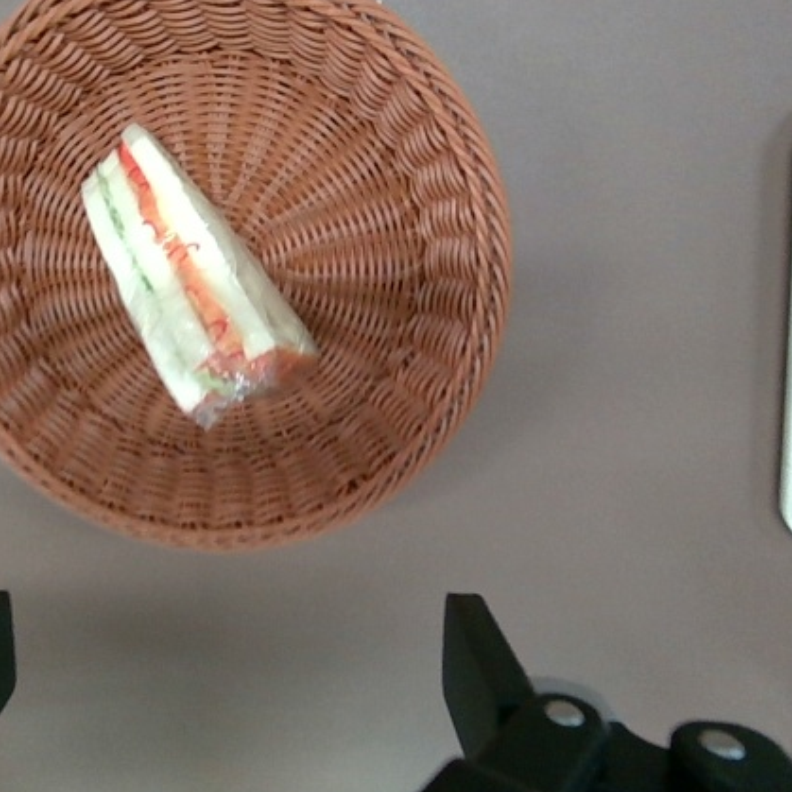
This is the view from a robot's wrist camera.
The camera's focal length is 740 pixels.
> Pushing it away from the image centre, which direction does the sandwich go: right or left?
left
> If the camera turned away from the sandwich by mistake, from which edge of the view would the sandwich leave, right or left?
left
